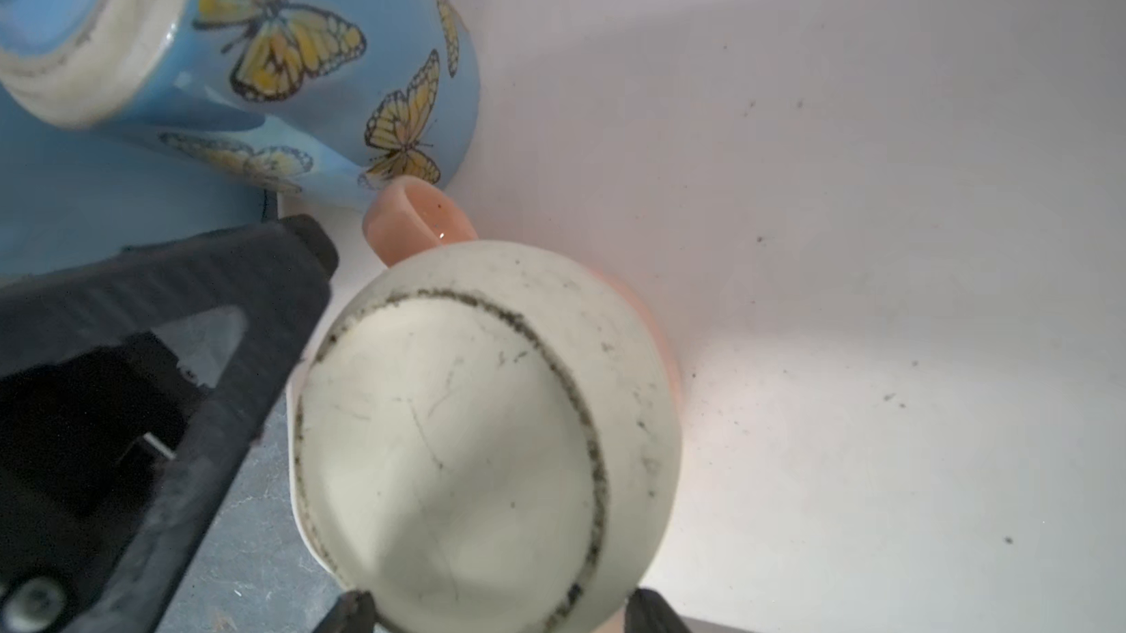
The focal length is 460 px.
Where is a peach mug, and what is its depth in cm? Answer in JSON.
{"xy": [485, 424], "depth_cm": 8.4}
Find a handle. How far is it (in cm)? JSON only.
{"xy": [417, 219], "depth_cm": 13.1}
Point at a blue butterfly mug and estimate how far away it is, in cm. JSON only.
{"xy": [280, 62], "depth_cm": 10.2}
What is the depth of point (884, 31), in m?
0.128
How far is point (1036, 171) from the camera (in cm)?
11.9
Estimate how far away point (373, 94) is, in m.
0.126
